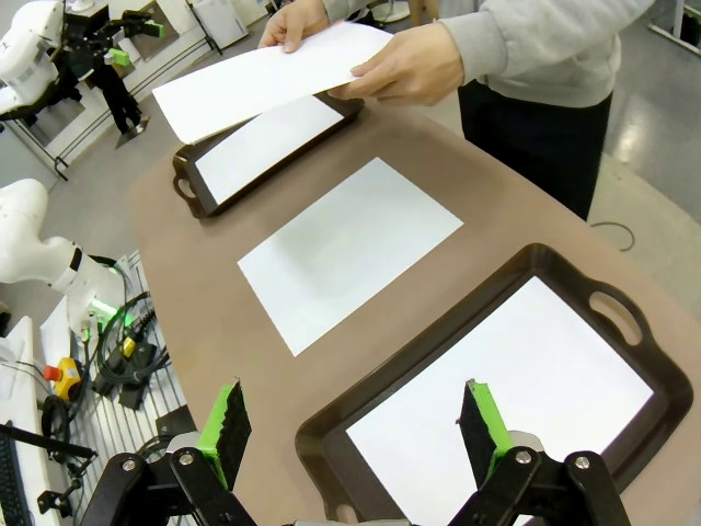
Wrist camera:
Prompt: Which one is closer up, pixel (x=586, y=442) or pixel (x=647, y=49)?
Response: Pixel (x=586, y=442)

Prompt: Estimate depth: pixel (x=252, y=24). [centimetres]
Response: 381.0 cm

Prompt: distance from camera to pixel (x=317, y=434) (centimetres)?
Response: 43.6 cm

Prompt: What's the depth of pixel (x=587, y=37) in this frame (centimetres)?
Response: 34.5 cm

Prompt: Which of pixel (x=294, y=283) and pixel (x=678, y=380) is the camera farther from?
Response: Pixel (x=294, y=283)

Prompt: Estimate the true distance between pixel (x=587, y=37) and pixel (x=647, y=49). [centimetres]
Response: 261.1 cm

